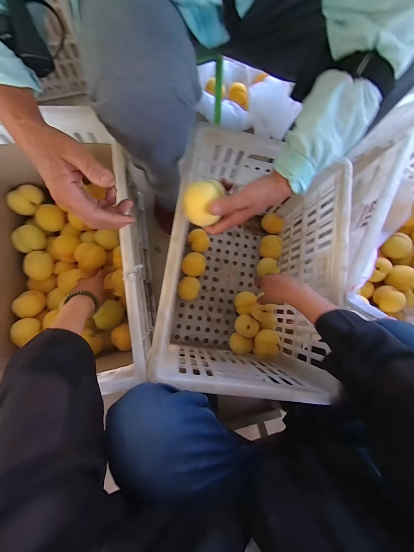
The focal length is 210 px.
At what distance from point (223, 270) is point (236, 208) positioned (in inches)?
15.15

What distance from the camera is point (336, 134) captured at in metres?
0.271

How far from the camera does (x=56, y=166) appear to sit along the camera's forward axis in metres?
0.239

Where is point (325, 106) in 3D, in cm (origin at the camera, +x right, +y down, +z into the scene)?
(14.7, -21.1, 25.7)

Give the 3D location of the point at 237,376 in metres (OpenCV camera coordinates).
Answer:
(0.059, 0.196, 0.404)

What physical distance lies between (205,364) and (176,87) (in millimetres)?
467

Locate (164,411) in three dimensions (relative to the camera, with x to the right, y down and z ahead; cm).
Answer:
(-5.4, 17.2, 26.4)

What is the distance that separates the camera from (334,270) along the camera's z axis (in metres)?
0.424

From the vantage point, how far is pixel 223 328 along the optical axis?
2.134 ft

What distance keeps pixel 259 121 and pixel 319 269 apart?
0.565 metres

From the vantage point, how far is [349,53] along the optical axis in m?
0.257

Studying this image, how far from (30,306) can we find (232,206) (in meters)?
0.535

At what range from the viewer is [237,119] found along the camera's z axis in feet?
2.385

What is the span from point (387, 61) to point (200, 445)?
52.2 cm

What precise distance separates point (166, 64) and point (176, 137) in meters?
0.103

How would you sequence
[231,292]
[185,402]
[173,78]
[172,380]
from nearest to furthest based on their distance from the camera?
1. [173,78]
2. [185,402]
3. [172,380]
4. [231,292]

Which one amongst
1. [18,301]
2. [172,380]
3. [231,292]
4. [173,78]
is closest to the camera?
[173,78]

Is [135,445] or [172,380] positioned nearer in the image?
[135,445]

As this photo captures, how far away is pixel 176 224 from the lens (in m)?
0.379

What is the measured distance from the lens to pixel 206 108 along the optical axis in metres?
0.706

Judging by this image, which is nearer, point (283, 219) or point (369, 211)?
point (369, 211)

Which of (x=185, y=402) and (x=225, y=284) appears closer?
(x=185, y=402)

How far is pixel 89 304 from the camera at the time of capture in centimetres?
38.4
